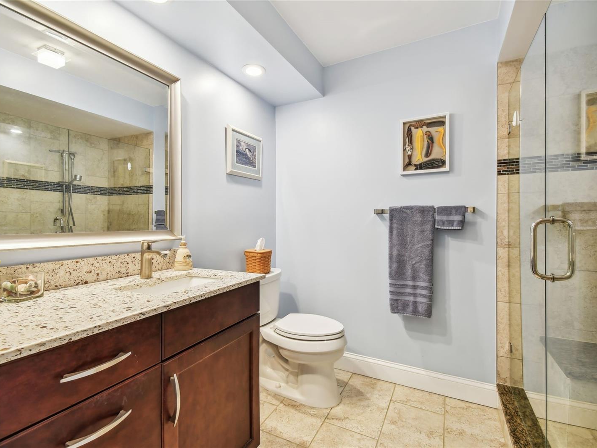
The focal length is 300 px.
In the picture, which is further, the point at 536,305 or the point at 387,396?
the point at 387,396

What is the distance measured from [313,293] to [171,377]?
156 centimetres

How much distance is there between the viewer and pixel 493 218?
6.06 feet

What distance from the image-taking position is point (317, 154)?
239 centimetres

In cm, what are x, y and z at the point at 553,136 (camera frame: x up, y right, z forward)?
(35, 102, 121)

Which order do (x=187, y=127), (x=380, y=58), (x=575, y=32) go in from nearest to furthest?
(x=575, y=32) → (x=187, y=127) → (x=380, y=58)

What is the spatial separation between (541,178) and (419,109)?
0.93 m

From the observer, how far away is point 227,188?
2018 millimetres

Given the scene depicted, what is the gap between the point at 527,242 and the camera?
1.52 m

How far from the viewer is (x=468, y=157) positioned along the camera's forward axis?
1905 mm

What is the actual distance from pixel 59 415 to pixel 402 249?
1833 millimetres

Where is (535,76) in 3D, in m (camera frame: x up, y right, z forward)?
(0.71, 1.13, 1.45)

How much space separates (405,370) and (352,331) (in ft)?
1.42

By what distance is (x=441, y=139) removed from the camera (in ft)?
6.45

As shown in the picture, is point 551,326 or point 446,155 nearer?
point 551,326

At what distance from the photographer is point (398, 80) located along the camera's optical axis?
2.11 metres

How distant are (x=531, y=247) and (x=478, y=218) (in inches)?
21.3

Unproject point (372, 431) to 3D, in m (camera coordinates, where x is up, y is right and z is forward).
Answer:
(-1.10, 0.39, 1.61)

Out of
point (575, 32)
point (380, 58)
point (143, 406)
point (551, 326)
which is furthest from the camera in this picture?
point (380, 58)

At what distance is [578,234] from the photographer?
1020 millimetres

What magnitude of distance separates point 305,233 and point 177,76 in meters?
1.39

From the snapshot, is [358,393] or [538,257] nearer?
[538,257]

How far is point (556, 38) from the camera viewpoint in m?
1.22
